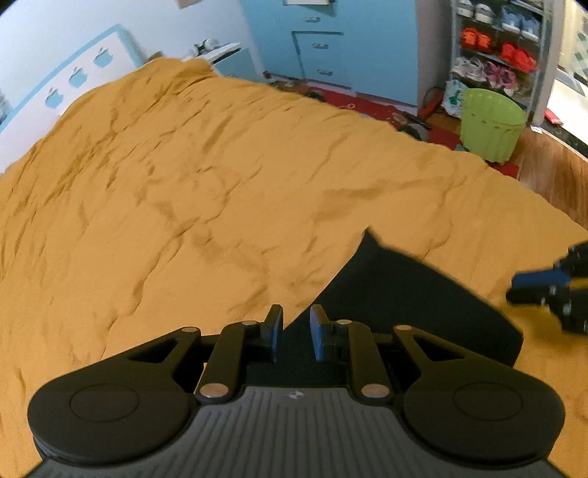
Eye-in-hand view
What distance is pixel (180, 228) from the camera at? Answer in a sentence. I'd estimate 0.418m.
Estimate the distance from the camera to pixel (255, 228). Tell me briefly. Approximately 0.383m.
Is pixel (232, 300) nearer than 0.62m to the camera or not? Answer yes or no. yes
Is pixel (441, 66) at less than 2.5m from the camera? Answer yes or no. yes
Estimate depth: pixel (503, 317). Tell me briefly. Roughly 0.204m.
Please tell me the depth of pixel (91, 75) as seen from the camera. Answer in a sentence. That's 0.993m.
